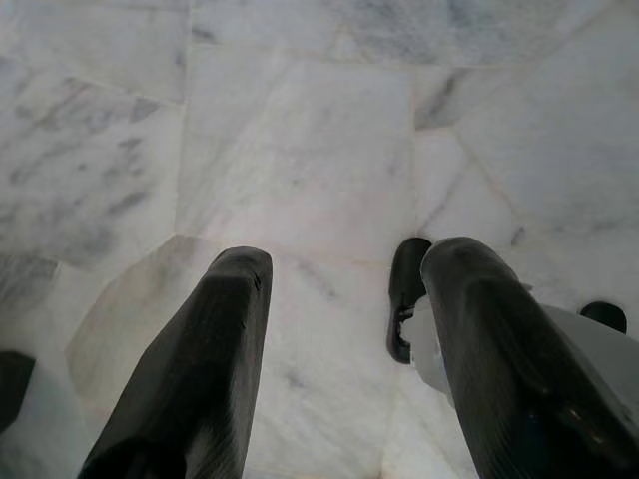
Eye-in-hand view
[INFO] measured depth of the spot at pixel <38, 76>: 691 millimetres.
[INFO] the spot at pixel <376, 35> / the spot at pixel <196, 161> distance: 352 millimetres.
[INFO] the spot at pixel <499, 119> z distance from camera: 616 millimetres.
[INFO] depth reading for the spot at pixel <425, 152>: 628 millimetres.
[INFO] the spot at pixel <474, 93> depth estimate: 619 millimetres.
